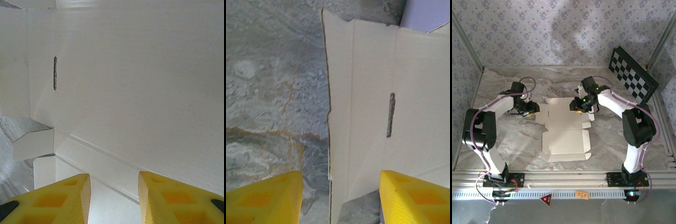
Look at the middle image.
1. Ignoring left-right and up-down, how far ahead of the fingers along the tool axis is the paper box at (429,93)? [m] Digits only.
0.096
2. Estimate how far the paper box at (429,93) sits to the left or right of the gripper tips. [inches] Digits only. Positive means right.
3.3
